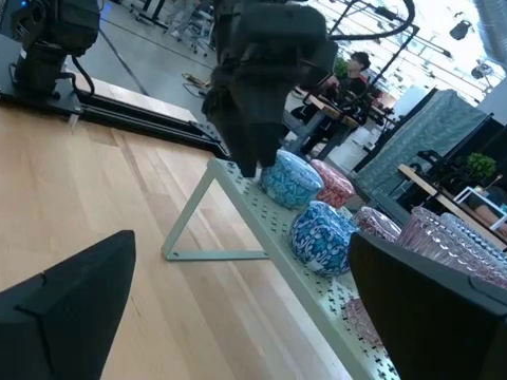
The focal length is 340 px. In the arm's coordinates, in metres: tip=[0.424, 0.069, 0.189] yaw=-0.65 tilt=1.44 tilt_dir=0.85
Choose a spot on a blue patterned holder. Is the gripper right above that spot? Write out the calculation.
Blue patterned holder: at (292, 183)
Spot straight below the gripper: below the image
Offset right in the image ≈ 0.102 m
Offset up in the image ≈ 0.211 m
Image right, in the arm's axes = (cos(yaw), sin(yaw)) = (cos(-0.65), sin(-0.65)) = (0.796, -0.605)
Image up, in the arm's axes = (-sin(yaw), cos(yaw)) = (0.605, 0.796)
Move = offset right × image right + offset up × image up = 0.102 × (0.796, -0.605) + 0.211 × (0.605, 0.796) = (0.209, 0.106) m
Target = tip + move = (0.424, 0.069) + (0.209, 0.106) = (0.633, 0.175) m
Distance to move = √(0.209² + 0.106²) = 0.234 m
Lined up (within 0.02 m)? 0.234 ≥ 0.02, so no
